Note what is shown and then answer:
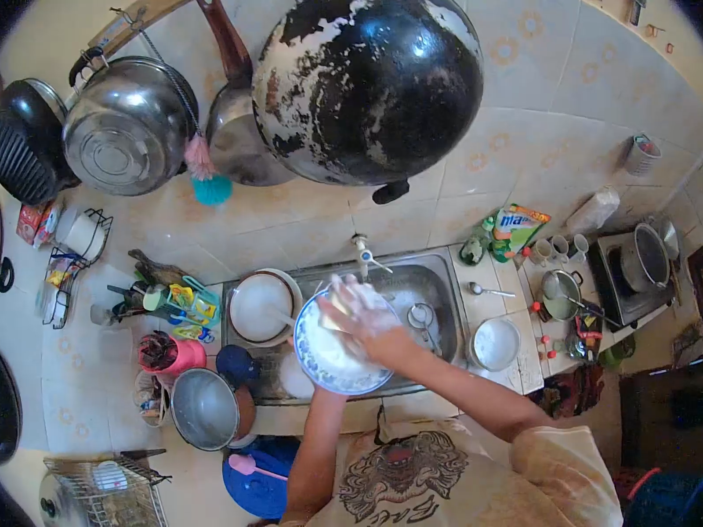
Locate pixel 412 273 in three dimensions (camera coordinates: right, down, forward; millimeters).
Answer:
(198, 32, 863)

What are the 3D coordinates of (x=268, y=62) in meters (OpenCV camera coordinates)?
(-0.081, -0.195, 0.200)

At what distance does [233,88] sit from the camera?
247 mm

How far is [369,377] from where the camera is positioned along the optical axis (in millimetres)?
456

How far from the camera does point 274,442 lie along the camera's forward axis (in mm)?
929

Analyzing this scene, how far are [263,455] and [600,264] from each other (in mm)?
1643

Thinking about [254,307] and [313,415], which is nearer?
[313,415]

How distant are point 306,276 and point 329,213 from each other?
0.951 feet

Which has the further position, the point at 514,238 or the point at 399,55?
the point at 514,238

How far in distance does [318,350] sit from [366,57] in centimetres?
44.9

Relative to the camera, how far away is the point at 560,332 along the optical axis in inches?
28.88

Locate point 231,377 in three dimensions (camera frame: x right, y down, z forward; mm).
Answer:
(-307, 292, 600)

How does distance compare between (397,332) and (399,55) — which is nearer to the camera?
(399,55)

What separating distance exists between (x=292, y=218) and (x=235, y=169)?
262 millimetres

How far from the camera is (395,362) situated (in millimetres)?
413

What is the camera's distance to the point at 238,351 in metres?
0.63

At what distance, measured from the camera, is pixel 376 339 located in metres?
0.43

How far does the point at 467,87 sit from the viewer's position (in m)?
0.22

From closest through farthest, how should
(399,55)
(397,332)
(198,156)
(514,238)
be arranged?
(399,55) → (198,156) → (397,332) → (514,238)

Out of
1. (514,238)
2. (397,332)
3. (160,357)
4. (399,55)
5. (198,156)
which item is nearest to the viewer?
(399,55)

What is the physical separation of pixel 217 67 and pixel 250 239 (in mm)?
445

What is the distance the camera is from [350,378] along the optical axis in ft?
1.49

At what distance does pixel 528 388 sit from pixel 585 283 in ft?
1.67
